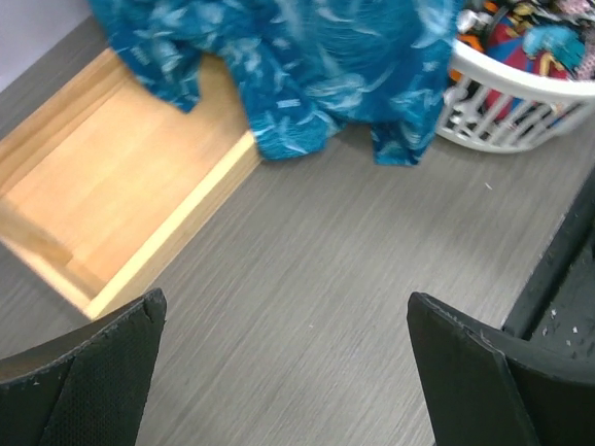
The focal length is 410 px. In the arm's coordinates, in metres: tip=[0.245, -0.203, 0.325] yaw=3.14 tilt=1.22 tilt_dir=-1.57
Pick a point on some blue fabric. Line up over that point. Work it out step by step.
Blue fabric: at (317, 65)
Where the gripper would land: (299, 361)
Offset right in the image ≈ 0.023 m
Offset up in the image ≈ 0.302 m
Image right, in the arm's axes = (cos(yaw), sin(yaw)) = (cos(3.14), sin(3.14)) = (-1.000, 0.002)
Image up, in the arm's axes = (-sin(yaw), cos(yaw)) = (-0.002, -1.000)
Move = offset right * image right + offset up * image up = 0.023 * (-1.000, 0.002) + 0.302 * (-0.002, -1.000) = (-0.024, -0.302) m
Goal = tip + move = (0.245, -0.203) + (-0.024, -0.302) = (0.221, -0.505) m
Length of the move = sqrt((-0.024)^2 + (-0.302)^2) = 0.303 m
Lined up before the move (within 0.02 m)? 0.303 >= 0.02, so no
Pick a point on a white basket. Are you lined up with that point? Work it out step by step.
White basket: at (553, 107)
Where the gripper would land: (299, 361)
Offset right in the image ≈ 0.268 m
Offset up in the image ≈ 0.244 m
Image right, in the arm's axes = (cos(yaw), sin(yaw)) = (cos(3.14), sin(3.14)) = (-1.000, 0.002)
Image up, in the arm's axes = (-sin(yaw), cos(yaw)) = (-0.002, -1.000)
Move = offset right * image right + offset up * image up = 0.268 * (-1.000, 0.002) + 0.244 * (-0.002, -1.000) = (-0.268, -0.243) m
Goal = tip + move = (0.245, -0.203) + (-0.268, -0.243) = (-0.023, -0.446) m
Length of the move = sqrt((-0.268)^2 + (-0.243)^2) = 0.362 m
Lined up (within 0.02 m)? 0.362 >= 0.02, so no
